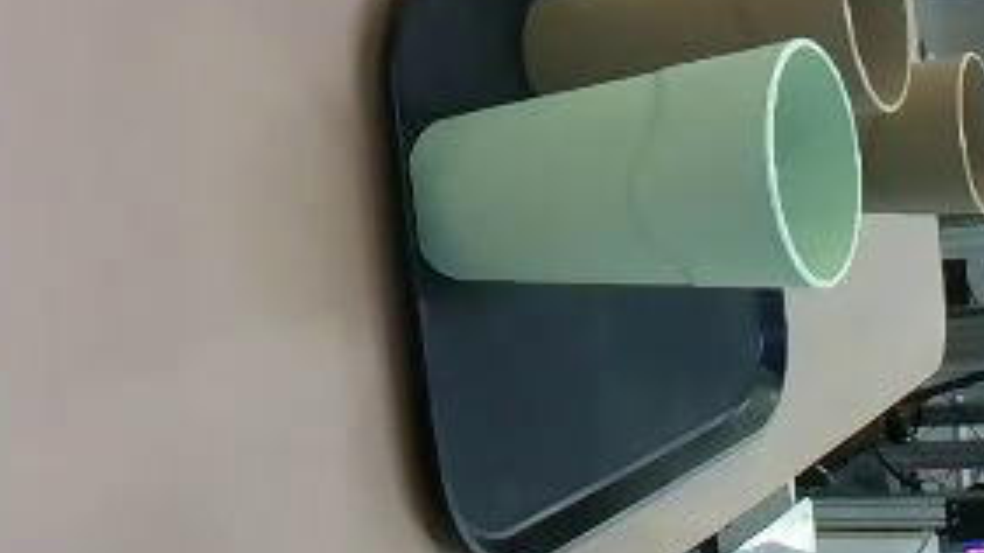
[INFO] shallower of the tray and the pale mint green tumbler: The pale mint green tumbler
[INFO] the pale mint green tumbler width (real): 0.071 metres
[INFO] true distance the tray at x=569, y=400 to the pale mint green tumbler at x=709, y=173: 0.204 metres
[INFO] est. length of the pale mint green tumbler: 0.170 metres
